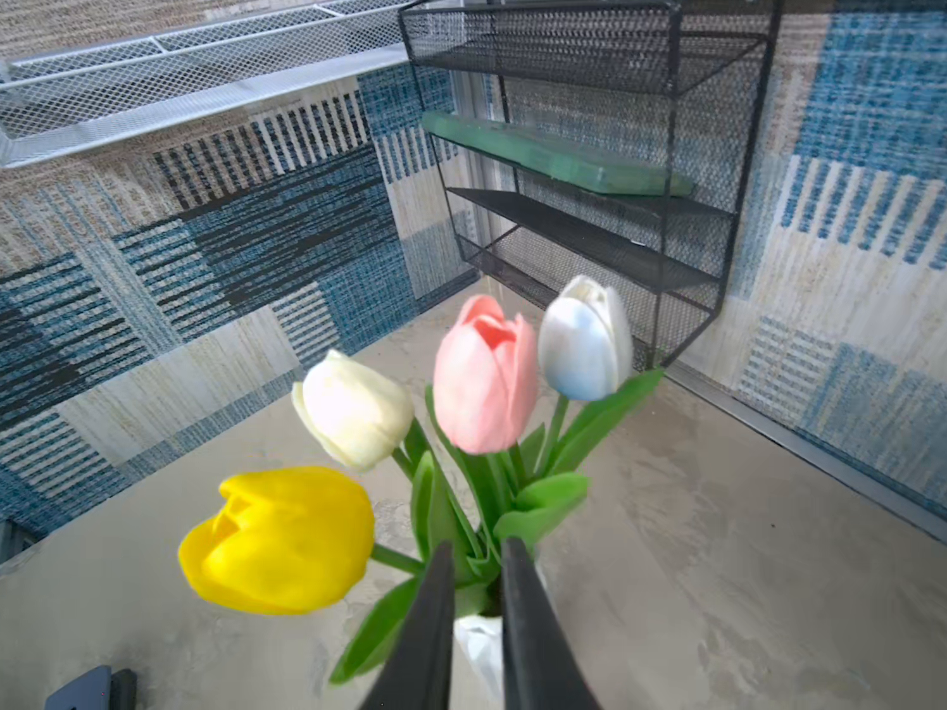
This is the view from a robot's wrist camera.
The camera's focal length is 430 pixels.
(1) Relative move from jaws to the white vase?
Solution: Shift 0.1 cm to the left, 13.2 cm down and 6.3 cm forward.
(2) How far must the end effector move forward until its tips are level with the pink tulip?
Solution: 3.8 cm forward.
(3) What about the bloom seen at (276, 558), within 10 cm of the jaw tips? Write 1 for yes and 0 for no.
Solution: 1
(4) Q: in the gripper frame, how should the end effector translate to align with the pink tulip?
Solution: Correction is 0.2 cm to the right and 3.1 cm up.
